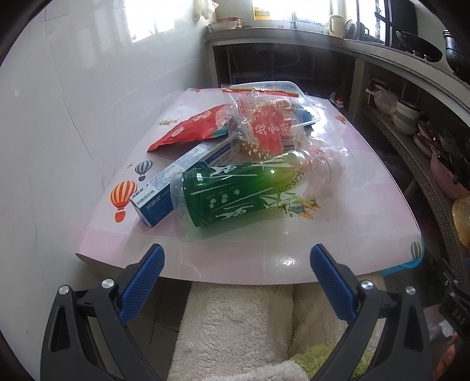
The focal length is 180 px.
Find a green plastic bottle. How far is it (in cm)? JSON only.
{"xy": [206, 196], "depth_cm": 18.1}
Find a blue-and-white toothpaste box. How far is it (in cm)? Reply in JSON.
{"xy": [152, 204], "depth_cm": 20.9}
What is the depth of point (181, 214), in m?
0.19
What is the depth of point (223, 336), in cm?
15.2
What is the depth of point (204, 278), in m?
0.18
